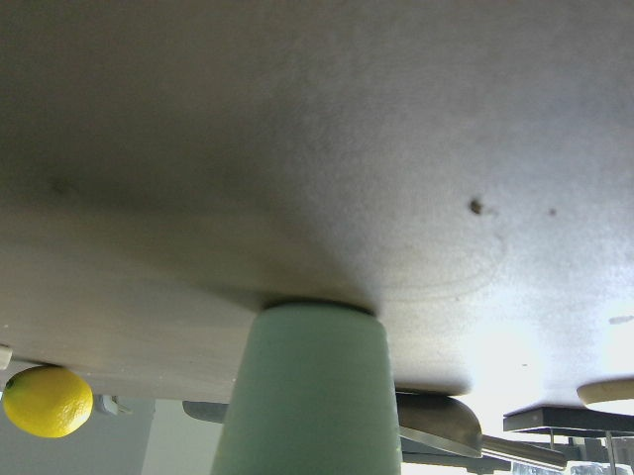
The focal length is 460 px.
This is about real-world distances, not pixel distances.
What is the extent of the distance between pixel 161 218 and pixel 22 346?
1.024ft

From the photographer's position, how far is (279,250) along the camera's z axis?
0.131 metres

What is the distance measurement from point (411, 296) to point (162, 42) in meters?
0.122

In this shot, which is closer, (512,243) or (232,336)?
(512,243)

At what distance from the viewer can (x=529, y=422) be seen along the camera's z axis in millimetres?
536

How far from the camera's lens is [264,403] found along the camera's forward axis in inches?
5.75

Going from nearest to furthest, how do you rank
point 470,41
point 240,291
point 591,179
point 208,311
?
1. point 470,41
2. point 591,179
3. point 240,291
4. point 208,311

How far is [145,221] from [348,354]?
0.082m

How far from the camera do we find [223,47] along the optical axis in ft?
0.207

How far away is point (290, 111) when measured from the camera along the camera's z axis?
7.5cm

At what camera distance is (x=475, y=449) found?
414 mm

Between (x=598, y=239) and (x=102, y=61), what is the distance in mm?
111

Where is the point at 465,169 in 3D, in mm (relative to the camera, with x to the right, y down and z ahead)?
(28, -13, 86)

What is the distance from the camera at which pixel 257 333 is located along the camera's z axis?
0.174m

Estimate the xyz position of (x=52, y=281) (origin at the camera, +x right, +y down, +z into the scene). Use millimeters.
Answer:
(-103, 18, 178)

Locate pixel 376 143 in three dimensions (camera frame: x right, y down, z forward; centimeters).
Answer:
(1.0, -1.6, 8.1)

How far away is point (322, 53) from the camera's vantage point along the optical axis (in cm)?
6.3

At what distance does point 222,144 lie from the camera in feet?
0.277

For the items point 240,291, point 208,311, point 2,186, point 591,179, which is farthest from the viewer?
point 208,311

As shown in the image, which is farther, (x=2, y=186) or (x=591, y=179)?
(x=2, y=186)

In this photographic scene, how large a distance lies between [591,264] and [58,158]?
132 mm

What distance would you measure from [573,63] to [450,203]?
0.041 metres

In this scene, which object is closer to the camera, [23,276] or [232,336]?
[23,276]
